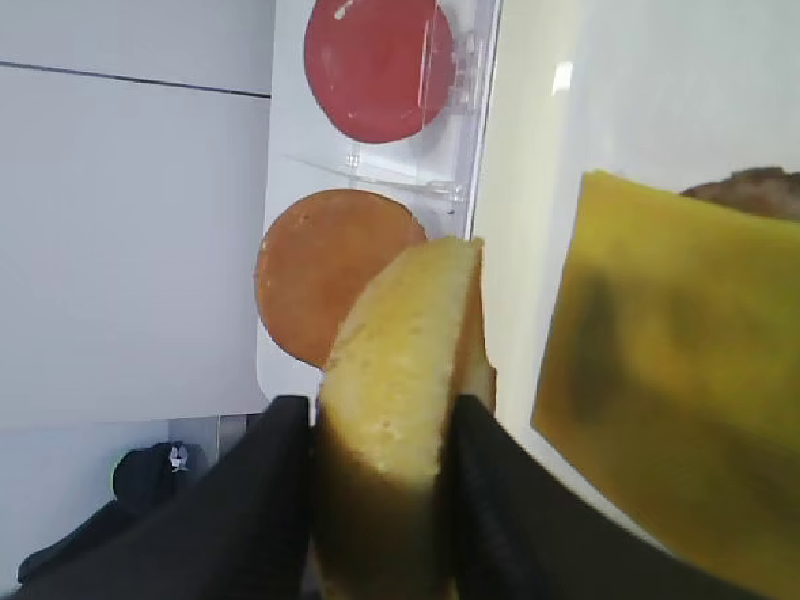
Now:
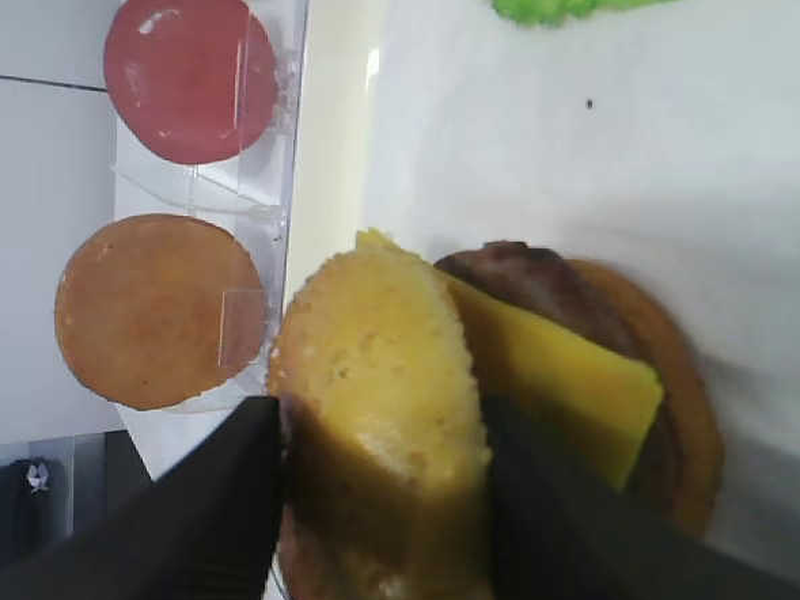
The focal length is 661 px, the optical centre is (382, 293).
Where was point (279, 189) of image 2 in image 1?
[451, 166]
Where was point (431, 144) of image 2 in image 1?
[637, 102]
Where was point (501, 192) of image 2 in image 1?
[722, 140]
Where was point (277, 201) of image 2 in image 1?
[451, 177]
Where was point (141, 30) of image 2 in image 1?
[336, 16]
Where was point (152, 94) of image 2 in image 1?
[344, 77]
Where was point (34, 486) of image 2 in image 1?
[175, 466]
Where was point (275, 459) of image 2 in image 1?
on the gripper
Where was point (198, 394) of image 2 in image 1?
hidden
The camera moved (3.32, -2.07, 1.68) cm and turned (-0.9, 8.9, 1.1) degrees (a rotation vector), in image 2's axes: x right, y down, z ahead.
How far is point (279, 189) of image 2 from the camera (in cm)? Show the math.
Match in image 1: (451, 166)
Lens distortion: small
With the camera's turn undone = (451, 166) rotated by (0.9, -8.9, -1.1) degrees = (346, 155)
Parallax in x = 346 − 279 = 67 px
Pixels from centre = 346 − 382 = -36 px
Depth = (focal length × move right − pixels from centre × move ahead) ÷ parallax = (661 × 3.32 − (-36) × 1.68) ÷ 67 = (2194.52 − (-60.48)) ÷ 67 = 2255 ÷ 67 = 33.7 cm
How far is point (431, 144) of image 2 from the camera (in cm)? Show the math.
Match in image 1: (637, 102)
Lens distortion: small
With the camera's turn undone = (637, 102) rotated by (0.9, -8.9, -1.1) degrees = (522, 96)
Parallax in x = 522 − 431 = 91 px
Pixels from centre = 522 − 382 = 140 px
Depth = (focal length × move right − pixels from centre × move ahead) ÷ parallax = (661 × 3.32 − 140 × 1.68) ÷ 91 = (2194.52 − 235.2) ÷ 91 = 1959.32 ÷ 91 = 21.5 cm
